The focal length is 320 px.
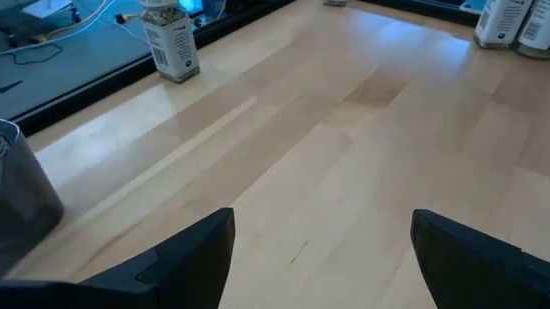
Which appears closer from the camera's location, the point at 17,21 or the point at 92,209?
the point at 92,209

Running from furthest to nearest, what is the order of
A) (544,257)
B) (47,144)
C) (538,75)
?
(538,75) > (47,144) > (544,257)

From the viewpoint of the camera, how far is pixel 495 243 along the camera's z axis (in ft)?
0.248

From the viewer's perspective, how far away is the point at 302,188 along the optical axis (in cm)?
29.1

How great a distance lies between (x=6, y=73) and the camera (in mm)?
2347

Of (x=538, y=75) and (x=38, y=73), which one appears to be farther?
(x=38, y=73)

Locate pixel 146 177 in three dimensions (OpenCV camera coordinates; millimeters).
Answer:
(-121, 22, 309)

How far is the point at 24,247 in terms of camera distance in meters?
0.253

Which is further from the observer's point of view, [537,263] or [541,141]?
[541,141]

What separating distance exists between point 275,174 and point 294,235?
69 millimetres

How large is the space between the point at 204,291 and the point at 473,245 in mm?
66

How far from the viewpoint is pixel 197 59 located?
437mm

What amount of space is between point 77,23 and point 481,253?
3.622 meters

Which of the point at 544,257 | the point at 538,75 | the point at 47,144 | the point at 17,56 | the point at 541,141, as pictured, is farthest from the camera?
the point at 17,56

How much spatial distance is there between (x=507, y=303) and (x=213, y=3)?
62.5 centimetres

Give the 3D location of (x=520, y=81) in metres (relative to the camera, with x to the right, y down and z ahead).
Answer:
(0.312, -0.093, 0.402)

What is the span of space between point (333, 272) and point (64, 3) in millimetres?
3622

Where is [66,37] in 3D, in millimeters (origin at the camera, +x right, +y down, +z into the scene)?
(-1742, -977, 2776)

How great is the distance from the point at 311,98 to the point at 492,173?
0.674ft

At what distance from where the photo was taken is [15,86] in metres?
2.219

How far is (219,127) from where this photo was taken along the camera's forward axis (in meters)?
0.359

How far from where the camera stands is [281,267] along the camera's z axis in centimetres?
23.7

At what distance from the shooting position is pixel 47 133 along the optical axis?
36.2cm
